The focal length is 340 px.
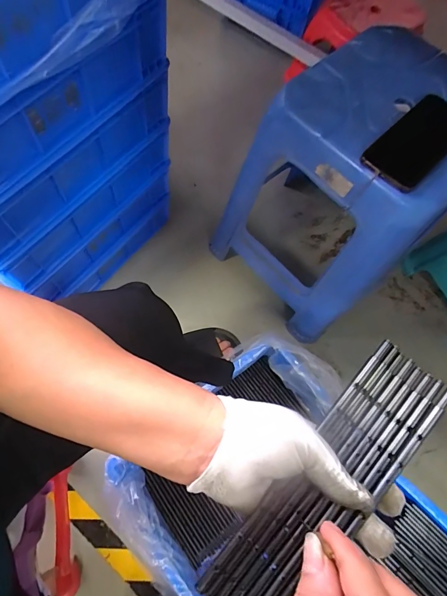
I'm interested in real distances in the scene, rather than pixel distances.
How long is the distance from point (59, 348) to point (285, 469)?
175 mm

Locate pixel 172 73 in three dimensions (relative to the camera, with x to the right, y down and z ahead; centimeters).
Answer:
(-16.3, -69.0, 106.2)

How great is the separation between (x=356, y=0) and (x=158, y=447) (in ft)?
3.784

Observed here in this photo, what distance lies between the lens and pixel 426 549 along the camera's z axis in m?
0.617

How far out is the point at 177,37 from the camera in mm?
999

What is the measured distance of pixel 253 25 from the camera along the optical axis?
3.297ft

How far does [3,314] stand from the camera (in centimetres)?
24.1

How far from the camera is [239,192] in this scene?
0.666 metres

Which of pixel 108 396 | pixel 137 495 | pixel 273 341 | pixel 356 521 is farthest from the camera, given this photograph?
pixel 273 341

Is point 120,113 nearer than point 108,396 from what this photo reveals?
No

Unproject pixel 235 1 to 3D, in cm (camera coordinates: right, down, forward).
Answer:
(2.7, -82.8, 98.9)

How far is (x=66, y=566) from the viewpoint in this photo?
55.4 centimetres

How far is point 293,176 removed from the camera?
3.063 feet

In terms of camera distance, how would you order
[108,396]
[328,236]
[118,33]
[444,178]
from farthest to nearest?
1. [328,236]
2. [444,178]
3. [118,33]
4. [108,396]

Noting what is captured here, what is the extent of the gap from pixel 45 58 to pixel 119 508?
0.621m

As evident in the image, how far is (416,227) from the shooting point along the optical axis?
48.0 cm

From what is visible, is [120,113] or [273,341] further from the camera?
[273,341]

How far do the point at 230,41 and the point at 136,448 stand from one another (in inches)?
46.71

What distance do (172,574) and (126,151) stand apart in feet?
2.288

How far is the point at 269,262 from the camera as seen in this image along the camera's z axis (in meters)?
0.748

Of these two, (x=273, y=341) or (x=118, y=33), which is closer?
(x=118, y=33)

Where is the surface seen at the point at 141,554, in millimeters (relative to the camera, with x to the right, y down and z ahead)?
(-139, 426, 548)

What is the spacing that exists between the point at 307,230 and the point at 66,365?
79.3 cm
